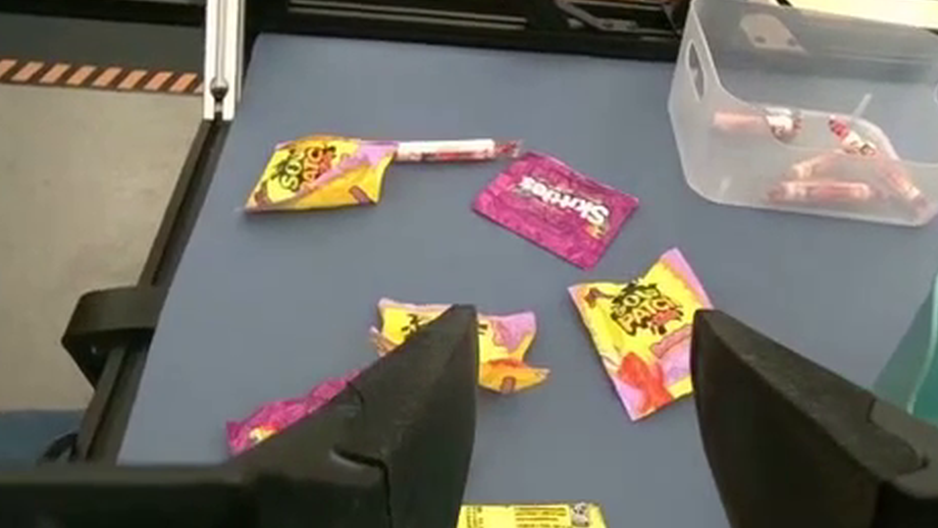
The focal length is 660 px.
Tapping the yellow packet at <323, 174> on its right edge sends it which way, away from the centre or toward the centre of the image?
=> away from the centre
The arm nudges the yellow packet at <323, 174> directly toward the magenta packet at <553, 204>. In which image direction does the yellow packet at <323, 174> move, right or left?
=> right
